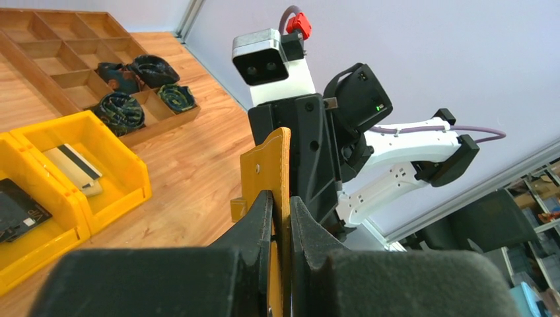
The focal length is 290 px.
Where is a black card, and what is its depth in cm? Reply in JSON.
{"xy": [24, 214], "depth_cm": 40.4}
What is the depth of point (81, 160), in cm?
49.9
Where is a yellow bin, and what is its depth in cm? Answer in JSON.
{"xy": [78, 129], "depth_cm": 49.6}
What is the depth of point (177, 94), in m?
0.713
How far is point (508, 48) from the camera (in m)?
0.672
